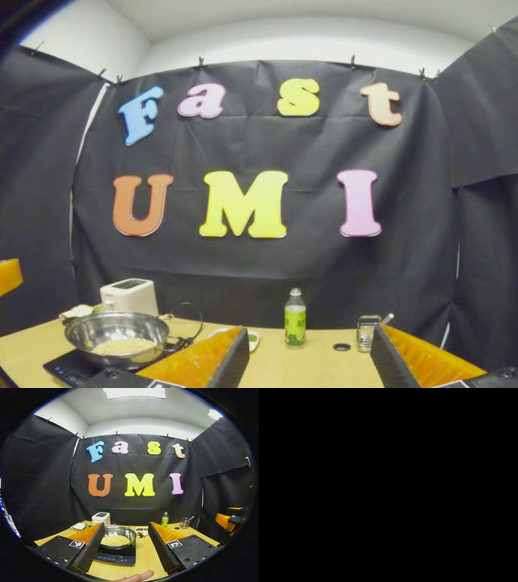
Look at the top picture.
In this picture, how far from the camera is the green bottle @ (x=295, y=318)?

roughly 60.1 cm

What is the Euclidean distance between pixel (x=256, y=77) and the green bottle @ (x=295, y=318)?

roughly 129.5 cm

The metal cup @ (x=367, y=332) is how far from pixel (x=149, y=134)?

roughly 125.4 cm

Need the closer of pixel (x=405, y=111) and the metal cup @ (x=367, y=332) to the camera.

the metal cup @ (x=367, y=332)

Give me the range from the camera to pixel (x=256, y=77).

roughly 124.2 cm

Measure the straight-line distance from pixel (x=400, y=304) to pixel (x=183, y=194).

roughly 106.3 cm

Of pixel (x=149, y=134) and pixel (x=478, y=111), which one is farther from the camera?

pixel (x=149, y=134)

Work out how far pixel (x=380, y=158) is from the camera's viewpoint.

roughly 98.3 cm

